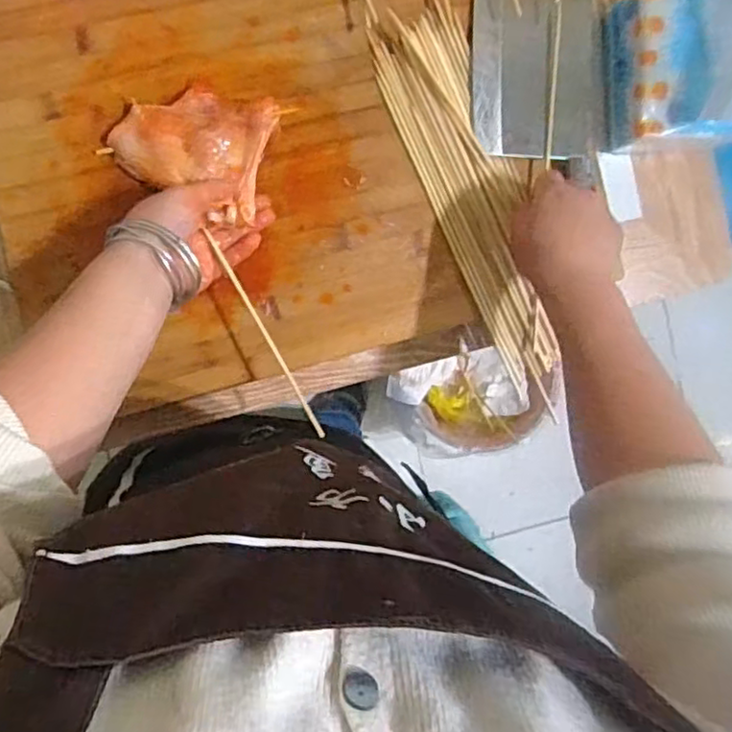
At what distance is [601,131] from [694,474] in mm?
361

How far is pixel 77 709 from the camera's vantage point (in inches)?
6.85

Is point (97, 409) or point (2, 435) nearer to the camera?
point (2, 435)

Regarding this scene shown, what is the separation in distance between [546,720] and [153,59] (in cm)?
49.9

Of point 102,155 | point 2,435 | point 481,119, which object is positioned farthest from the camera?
point 481,119

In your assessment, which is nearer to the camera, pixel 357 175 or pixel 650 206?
pixel 357 175

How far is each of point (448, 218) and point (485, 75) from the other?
0.127m

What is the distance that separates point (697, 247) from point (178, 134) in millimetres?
488

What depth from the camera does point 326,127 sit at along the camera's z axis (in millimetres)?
512

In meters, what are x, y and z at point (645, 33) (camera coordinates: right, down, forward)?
(0.234, -0.280, 0.534)

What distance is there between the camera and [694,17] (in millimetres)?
523

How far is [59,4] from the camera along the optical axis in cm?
46.6

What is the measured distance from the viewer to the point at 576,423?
437 mm

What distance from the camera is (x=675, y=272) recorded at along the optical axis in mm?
625

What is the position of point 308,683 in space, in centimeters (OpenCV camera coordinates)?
(-1.8, 9.7, 20.7)

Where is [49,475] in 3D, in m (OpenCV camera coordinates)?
(-0.158, 0.054, 0.320)

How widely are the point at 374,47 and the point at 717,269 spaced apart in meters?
0.385

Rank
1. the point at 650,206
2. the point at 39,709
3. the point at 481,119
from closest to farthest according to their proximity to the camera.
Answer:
the point at 39,709, the point at 481,119, the point at 650,206

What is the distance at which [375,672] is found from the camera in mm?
217

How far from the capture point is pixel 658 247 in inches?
24.06

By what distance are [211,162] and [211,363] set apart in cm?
15.8

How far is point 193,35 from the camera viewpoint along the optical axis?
48.9 centimetres
